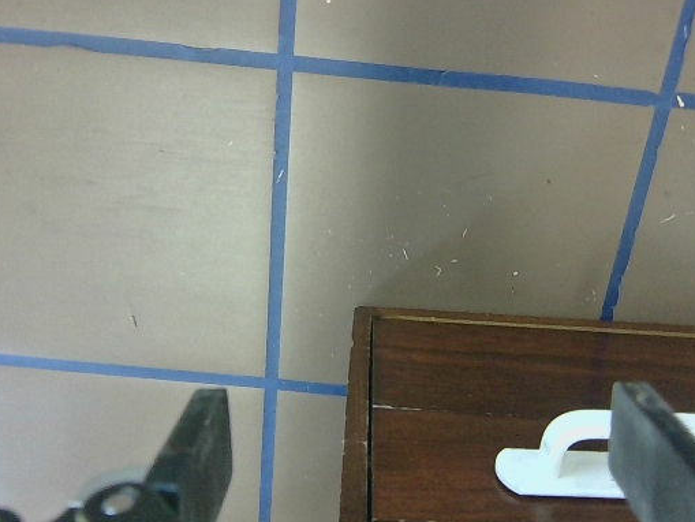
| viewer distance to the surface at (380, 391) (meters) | 0.369 |
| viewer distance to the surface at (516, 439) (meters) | 0.339 |
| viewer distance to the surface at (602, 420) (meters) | 0.299 |
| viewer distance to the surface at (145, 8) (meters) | 0.388 |
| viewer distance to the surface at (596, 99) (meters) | 0.394 |
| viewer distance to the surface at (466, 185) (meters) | 0.422 |
